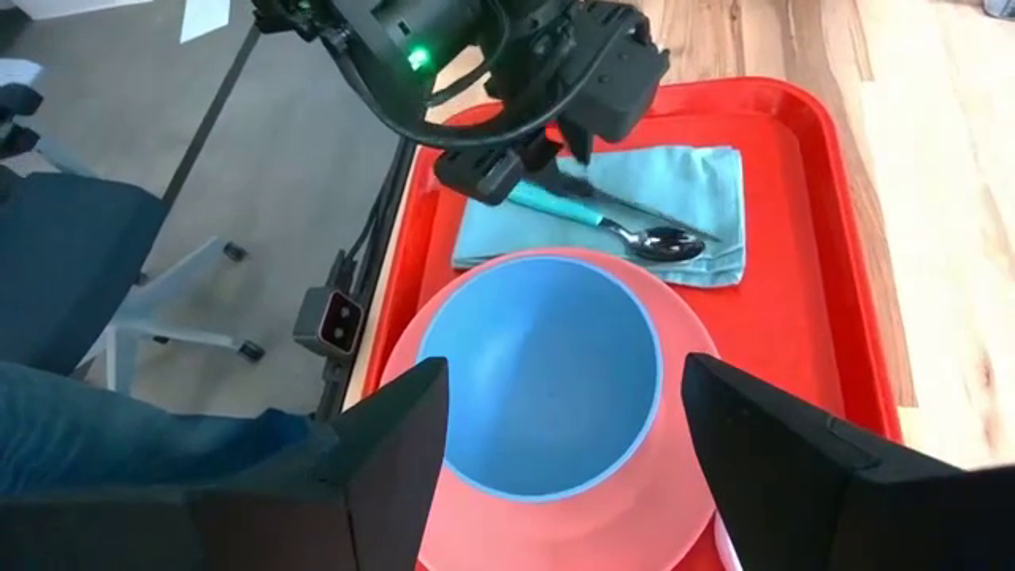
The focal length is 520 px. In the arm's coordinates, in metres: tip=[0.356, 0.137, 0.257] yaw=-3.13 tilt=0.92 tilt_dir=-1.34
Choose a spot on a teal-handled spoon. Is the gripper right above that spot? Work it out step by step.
Teal-handled spoon: pixel (611, 221)
Spot straight below the gripper: (647, 514)
Error right in the image: about 0.000 m
Error up in the image: about 0.219 m
Image right, in the arm's axes = (cos(yaw), sin(yaw)) = (cos(-3.13), sin(-3.13)) = (-1.000, -0.012)
Image up, in the arm's axes = (-sin(yaw), cos(yaw)) = (0.012, -1.000)
Move = error right * image right + error up * image up = 0.000 * (-1.000, -0.012) + 0.219 * (0.012, -1.000) = (0.003, -0.219) m
Goal = tip + move = (0.356, 0.137) + (0.003, -0.219) = (0.359, -0.082) m
Length of the move = sqrt(0.003^2 + (-0.219)^2) = 0.219 m
Lined up (within 0.02 m)? 0.219 >= 0.02, so no
